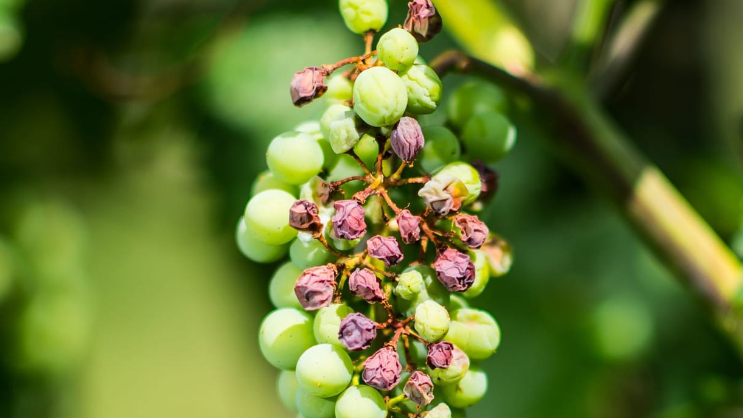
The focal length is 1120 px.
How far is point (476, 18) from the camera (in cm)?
34.6
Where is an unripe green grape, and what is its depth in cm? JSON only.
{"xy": [474, 101], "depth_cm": 26.4}
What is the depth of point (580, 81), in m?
0.321
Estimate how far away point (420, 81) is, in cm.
23.1
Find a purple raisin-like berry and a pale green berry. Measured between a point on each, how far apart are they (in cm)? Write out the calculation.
Purple raisin-like berry: pixel (422, 19), depth ≈ 23.3 cm
Pale green berry: pixel (379, 97), depth ≈ 22.1 cm
Offset in the image plane ≈ 2.0 cm
Depth offset = 23.3 - 22.1 = 1.2 cm
Distance = √(offset in the image plane² + depth offset²) = √(2.0² + 1.2²) = 2.3 cm
